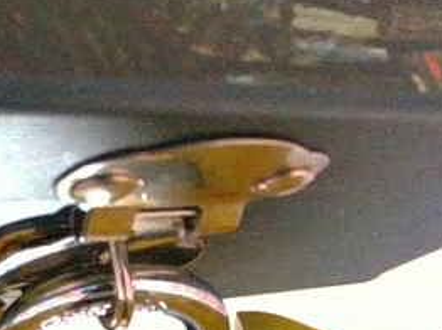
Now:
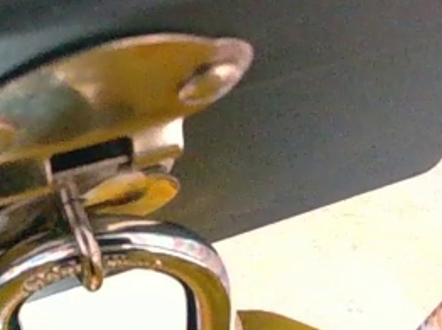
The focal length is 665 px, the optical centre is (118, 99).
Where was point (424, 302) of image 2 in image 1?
out of view
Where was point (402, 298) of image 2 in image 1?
out of view
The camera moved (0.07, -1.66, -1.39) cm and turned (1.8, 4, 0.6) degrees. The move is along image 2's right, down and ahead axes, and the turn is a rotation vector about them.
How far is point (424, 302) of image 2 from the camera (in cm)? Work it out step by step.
Same point in image 1: out of view, so can't triangulate
Estimated depth ~ 63.7 cm
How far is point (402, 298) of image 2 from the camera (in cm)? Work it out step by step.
Same point in image 1: out of view, so can't triangulate
Estimated depth ~ 59.4 cm
